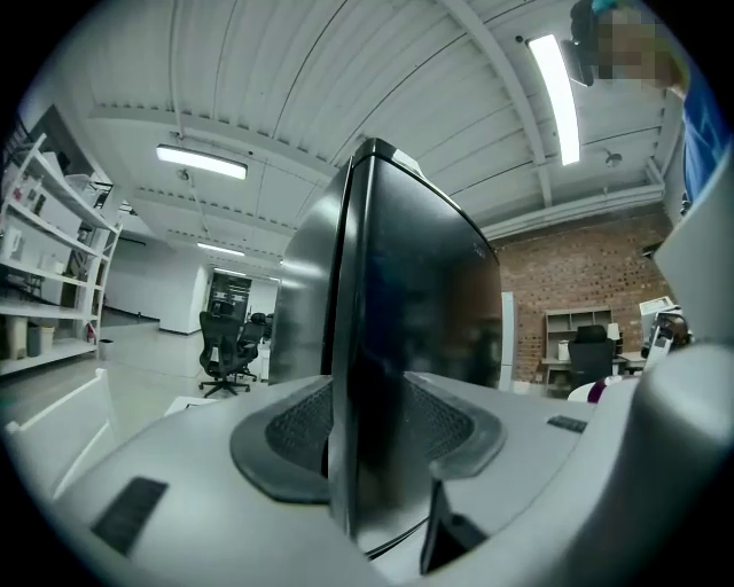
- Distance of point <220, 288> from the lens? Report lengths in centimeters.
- That's 428.2 cm.
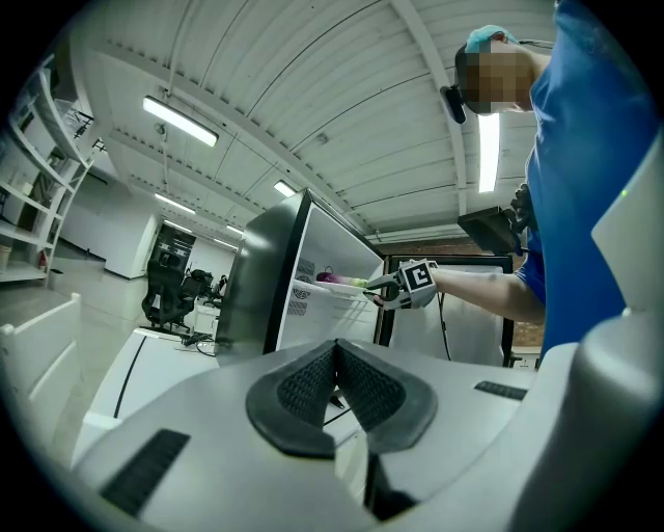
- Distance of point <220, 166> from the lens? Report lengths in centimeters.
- That's 219.6 cm.
